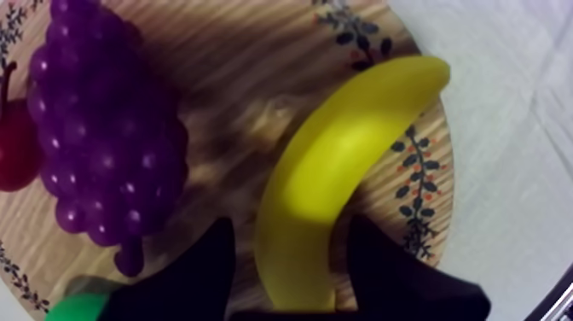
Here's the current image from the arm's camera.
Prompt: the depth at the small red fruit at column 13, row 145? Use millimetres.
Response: Close to 126 mm.

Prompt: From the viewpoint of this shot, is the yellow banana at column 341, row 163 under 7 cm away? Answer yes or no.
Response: No

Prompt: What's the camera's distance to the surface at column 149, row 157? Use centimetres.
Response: I'd say 12.4 cm.

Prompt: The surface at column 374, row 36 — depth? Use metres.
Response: Looks like 0.139 m.

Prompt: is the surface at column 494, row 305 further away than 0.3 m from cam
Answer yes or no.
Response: No

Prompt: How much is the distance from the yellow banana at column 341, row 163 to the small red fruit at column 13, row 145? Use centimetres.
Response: Around 16.1 cm.

